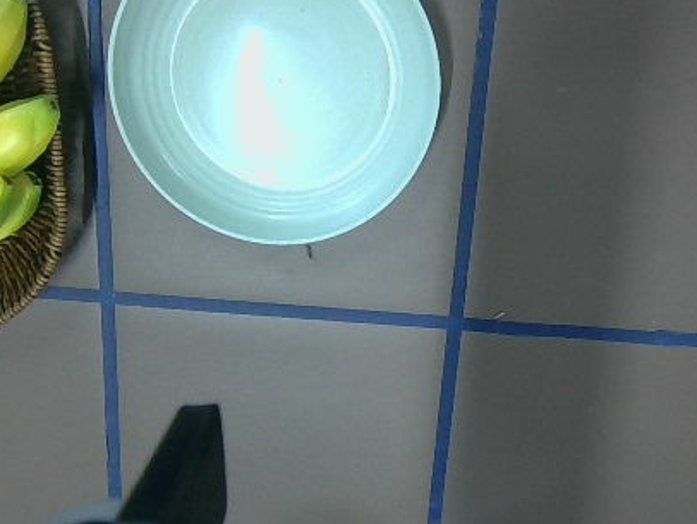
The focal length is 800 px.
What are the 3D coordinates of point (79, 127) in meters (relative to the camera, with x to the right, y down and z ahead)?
(-0.169, -0.085, 0.518)

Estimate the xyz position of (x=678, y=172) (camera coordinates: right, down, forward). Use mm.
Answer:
(208, -56, 492)

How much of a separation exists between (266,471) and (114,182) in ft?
0.77

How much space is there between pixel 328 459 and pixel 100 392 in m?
0.17

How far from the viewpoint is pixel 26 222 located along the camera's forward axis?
52.4 cm

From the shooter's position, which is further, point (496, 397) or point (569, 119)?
point (496, 397)

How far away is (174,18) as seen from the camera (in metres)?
0.48

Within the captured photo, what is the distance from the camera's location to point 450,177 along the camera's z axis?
0.51m

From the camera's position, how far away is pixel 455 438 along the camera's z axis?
57.7cm

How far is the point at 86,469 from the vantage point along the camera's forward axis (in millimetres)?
613

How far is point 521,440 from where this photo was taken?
0.57 m

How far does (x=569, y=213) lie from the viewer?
1.669ft

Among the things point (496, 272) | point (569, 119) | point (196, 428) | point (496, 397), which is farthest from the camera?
point (496, 397)

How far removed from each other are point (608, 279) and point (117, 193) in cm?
32.6

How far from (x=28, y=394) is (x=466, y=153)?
35.4 centimetres

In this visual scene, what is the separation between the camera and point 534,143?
494mm

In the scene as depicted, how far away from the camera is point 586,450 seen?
57.2 cm

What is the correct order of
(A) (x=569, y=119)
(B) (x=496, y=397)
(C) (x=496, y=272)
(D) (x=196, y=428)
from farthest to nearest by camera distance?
(B) (x=496, y=397) > (C) (x=496, y=272) > (A) (x=569, y=119) > (D) (x=196, y=428)

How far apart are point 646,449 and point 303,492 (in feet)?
0.82

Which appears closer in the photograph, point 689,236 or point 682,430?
point 689,236

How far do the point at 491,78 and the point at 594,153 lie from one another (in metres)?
0.08

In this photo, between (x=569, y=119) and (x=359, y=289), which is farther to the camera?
(x=359, y=289)

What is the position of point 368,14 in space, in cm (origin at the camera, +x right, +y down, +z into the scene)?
(1.2, -14.6, 46.8)
